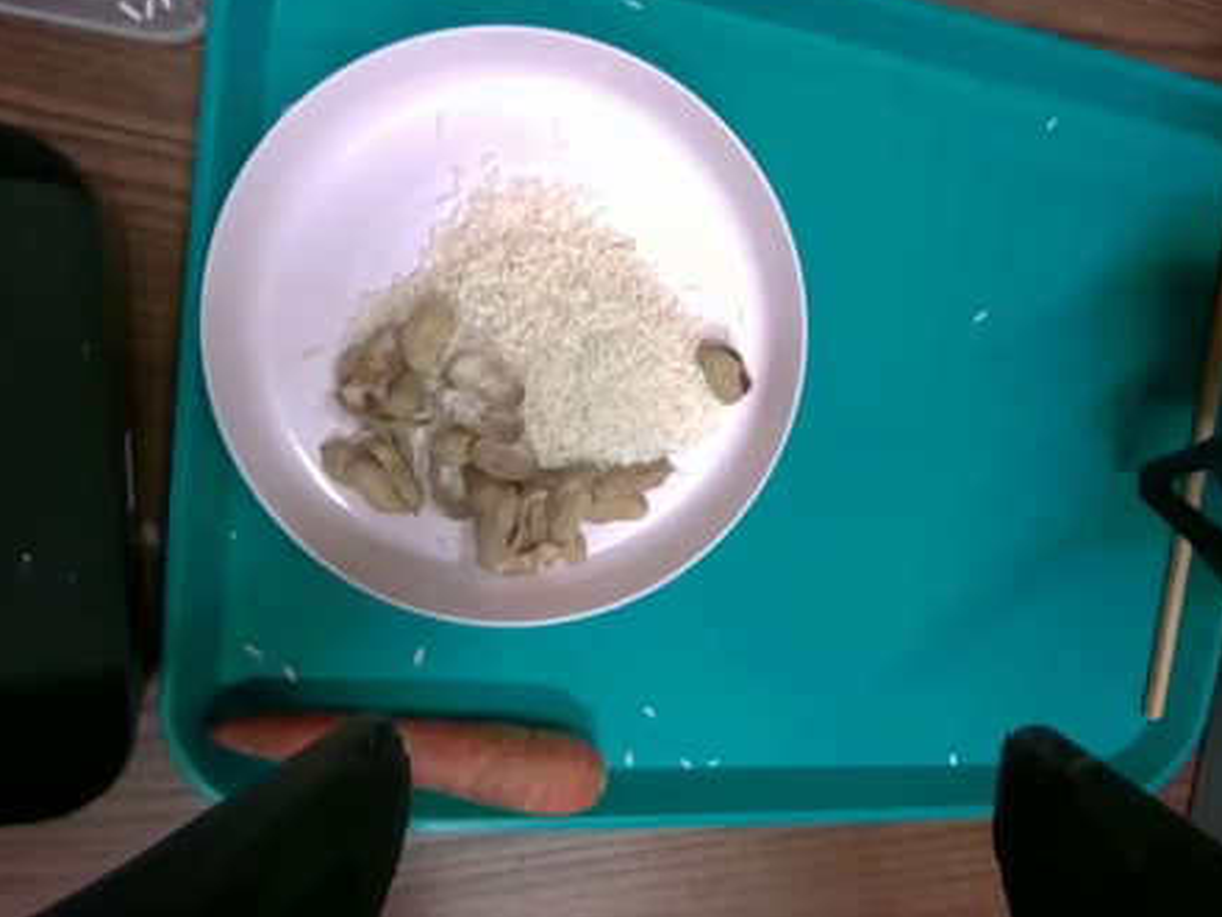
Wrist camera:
### Given that the tray at 915,609 won't move, must the white plate at 515,101 go left or right to reach it?
right

### Looking at the gripper camera image, is the white plate at 515,101 narrower than 70mm?
nope

### The tray at 915,609 stays where it is. Does the white plate at 515,101 need to move up or down in the image to get there?
down

